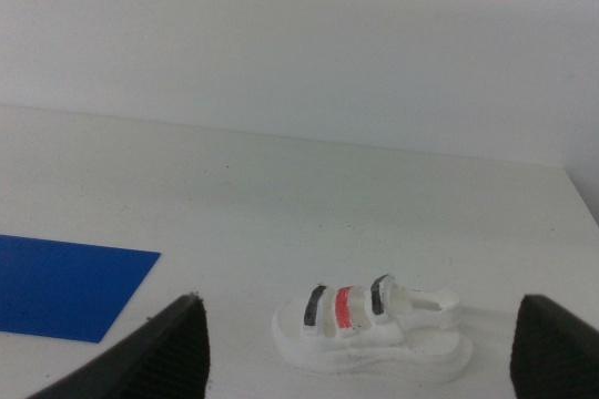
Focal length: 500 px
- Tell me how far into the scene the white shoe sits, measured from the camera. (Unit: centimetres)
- around 29.8 cm
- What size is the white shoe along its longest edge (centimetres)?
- around 12.2 cm
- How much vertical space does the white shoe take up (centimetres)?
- around 5.2 cm
